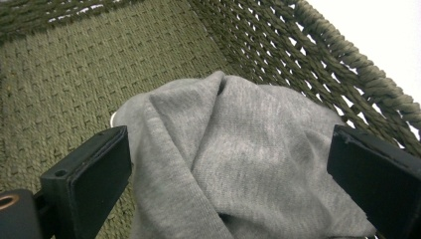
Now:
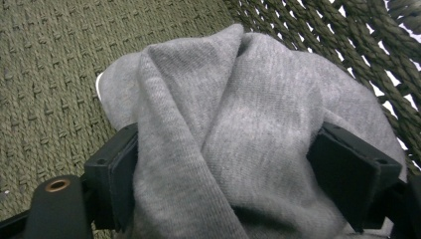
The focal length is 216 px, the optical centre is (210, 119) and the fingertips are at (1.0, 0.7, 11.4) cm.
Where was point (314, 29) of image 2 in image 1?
[286, 64]
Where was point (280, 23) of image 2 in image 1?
[261, 60]
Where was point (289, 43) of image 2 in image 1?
[270, 76]
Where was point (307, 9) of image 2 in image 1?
[278, 50]
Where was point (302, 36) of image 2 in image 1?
[279, 70]
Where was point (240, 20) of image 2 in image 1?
[231, 58]
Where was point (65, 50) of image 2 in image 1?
[84, 95]
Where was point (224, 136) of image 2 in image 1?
[208, 159]
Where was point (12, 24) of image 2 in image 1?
[42, 77]
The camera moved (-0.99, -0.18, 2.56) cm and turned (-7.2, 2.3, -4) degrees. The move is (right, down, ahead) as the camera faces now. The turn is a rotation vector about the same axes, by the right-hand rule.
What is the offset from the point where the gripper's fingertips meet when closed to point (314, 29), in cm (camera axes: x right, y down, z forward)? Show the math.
Same point in image 1: (286, 64)
Lens distortion: small
With the camera's turn undone = (286, 64) rotated by (7.2, -2.3, 4) degrees = (284, 40)
Parallax in x = 284 - 314 = -30 px
Pixels from centre = 284 - 210 = 74 px
Depth = (focal length * move right - pixels from centre * move ahead) / parallax = (216 * (-0.99) - 74 * 2.56) / (-30) = (-213.84 - 189.44) / (-30) = -403.28 / (-30) = 13.4 cm
Right of the camera = (x - centre x) * depth / focal length = (314 - 210) * 13.4 / 216 = 6.5 cm
Down from the camera = (y - centre y) * depth / focal length = (29 - 119) * 13.4 / 216 = -5.6 cm
Offset = (right, down, depth) - fingertips = (6.5, -5.6, 13.4) - (1.0, 0.7, 11.4) = (5.5, -6.3, 2.0) cm
Between the fingers? no
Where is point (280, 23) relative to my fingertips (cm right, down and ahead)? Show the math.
Same point in image 1: (261, 60)
Lens distortion: small
With the camera's turn undone = (261, 60) rotated by (7.2, -2.3, 4) degrees = (259, 34)
Parallax in x = 259 - 280 = -21 px
Pixels from centre = 259 - 210 = 49 px
Depth = (focal length * move right - pixels from centre * move ahead) / parallax = (216 * (-0.99) - 49 * 2.56) / (-21) = (-213.84 - 125.44) / (-21) = -339.28 / (-21) = 16.2 cm
Right of the camera = (x - centre x) * depth / focal length = (280 - 210) * 16.2 / 216 = 5.2 cm
Down from the camera = (y - centre y) * depth / focal length = (23 - 119) * 16.2 / 216 = -7.2 cm
Offset = (right, down, depth) - fingertips = (5.2, -7.2, 16.2) - (1.0, 0.7, 11.4) = (4.2, -7.9, 4.8) cm
Between the fingers? no
